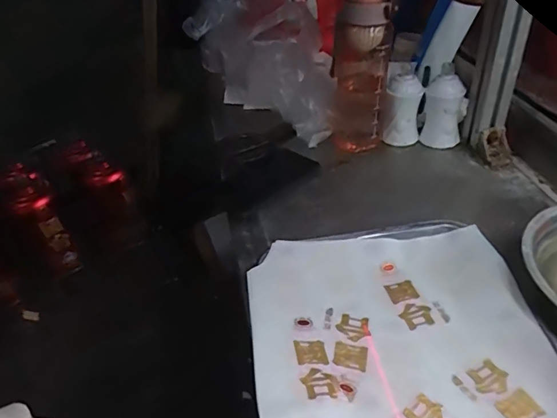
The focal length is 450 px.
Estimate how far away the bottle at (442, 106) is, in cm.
67.9
